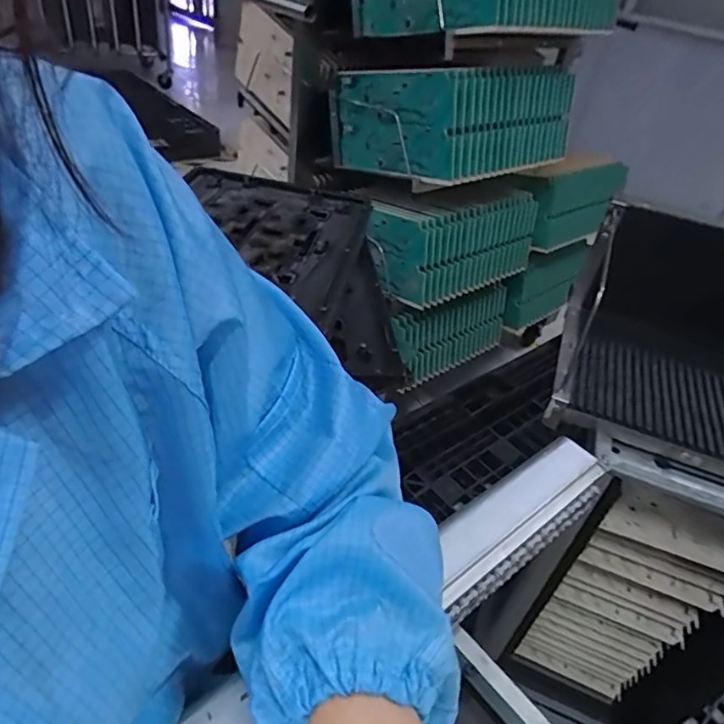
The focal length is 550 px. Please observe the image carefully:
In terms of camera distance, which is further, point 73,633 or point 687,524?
point 687,524

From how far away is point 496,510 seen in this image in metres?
0.425

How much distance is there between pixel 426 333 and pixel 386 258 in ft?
0.666

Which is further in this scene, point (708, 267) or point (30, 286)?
point (708, 267)

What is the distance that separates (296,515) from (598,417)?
369mm

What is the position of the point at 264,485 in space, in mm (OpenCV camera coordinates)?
(-56, 70, 313)

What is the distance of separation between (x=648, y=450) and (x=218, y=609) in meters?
0.434

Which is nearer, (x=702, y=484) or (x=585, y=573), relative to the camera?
(x=702, y=484)

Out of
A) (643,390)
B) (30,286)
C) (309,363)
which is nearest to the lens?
(30,286)

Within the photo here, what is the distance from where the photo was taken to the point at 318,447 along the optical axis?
31.2 cm

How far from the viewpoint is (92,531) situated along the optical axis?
213 millimetres

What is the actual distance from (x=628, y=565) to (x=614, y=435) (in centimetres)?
23.2

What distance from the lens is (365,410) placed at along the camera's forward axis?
338mm

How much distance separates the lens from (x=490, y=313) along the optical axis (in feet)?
4.137

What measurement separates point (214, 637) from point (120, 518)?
139 mm

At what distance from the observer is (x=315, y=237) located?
26.01 inches

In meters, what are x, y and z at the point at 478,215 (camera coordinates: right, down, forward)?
(0.220, -0.276, 1.043)

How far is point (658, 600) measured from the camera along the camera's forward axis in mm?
715

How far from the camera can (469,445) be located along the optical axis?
129.5cm

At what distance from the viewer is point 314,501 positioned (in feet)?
0.994

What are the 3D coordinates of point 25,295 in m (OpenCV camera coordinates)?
(-0.107, -0.021, 0.175)

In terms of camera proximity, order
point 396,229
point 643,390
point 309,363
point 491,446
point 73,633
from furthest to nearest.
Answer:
point 491,446 → point 396,229 → point 643,390 → point 309,363 → point 73,633

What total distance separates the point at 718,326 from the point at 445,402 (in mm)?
709
